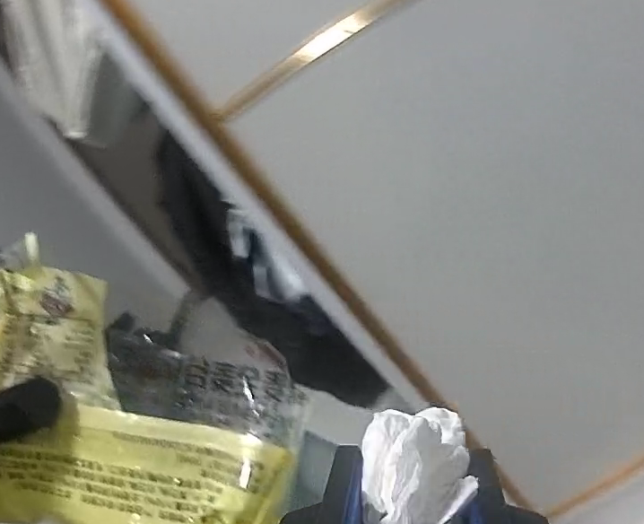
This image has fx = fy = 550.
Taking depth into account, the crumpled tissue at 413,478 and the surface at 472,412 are 44.6 cm apart.
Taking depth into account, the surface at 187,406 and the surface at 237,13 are 28.9 cm apart.
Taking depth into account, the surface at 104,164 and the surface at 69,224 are 39.3 cm apart.
